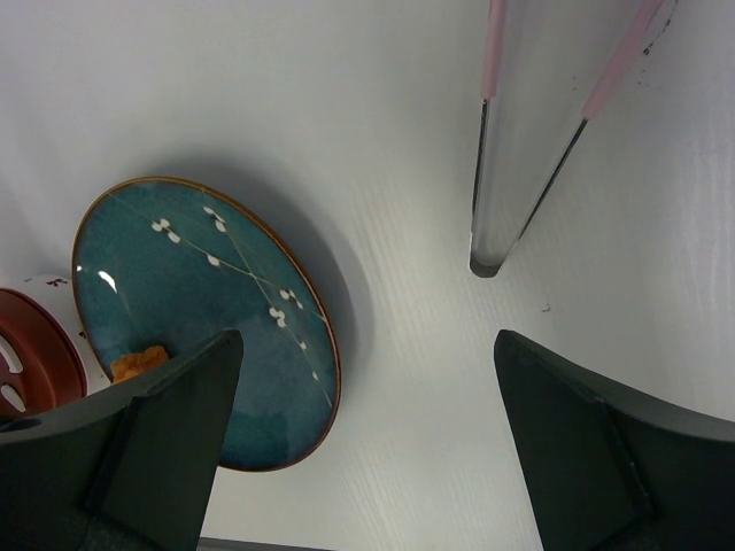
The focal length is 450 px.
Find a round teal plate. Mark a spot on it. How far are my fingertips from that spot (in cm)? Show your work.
Where the fingertips would meet: pixel (366, 339), depth ≈ 14.9 cm
Round teal plate: pixel (177, 266), depth ≈ 30.3 cm
Ahead = object depth - fingertip depth = 30.3 - 14.9 = 15.4 cm
Right of the fingertips ≈ -13.0 cm
Down from the fingertips ≈ -2.9 cm
Straight-line distance = √(ahead² + right² + down²) = √(15.4² + (-13.0)² + (-2.9)²) = 20.4 cm
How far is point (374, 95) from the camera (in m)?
0.222
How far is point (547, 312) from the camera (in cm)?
23.0
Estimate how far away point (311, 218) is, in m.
0.261
